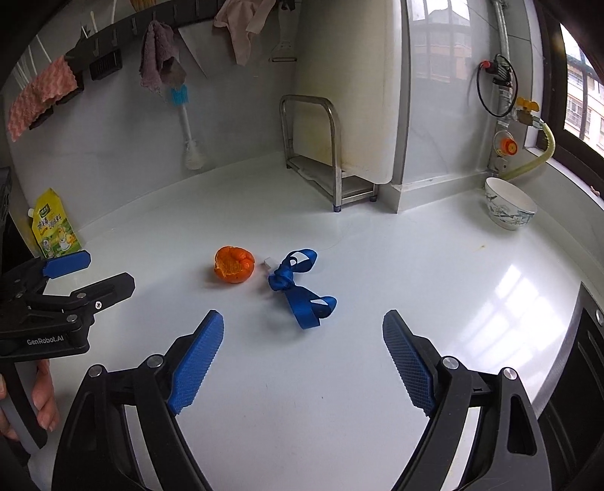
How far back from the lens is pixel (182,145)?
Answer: 380 millimetres.
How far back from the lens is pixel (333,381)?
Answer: 175 millimetres.
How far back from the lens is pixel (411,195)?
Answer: 327 millimetres.
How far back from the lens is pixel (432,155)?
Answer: 311 millimetres.
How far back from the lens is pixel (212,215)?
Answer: 375 millimetres.
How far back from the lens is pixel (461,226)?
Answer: 308 millimetres.
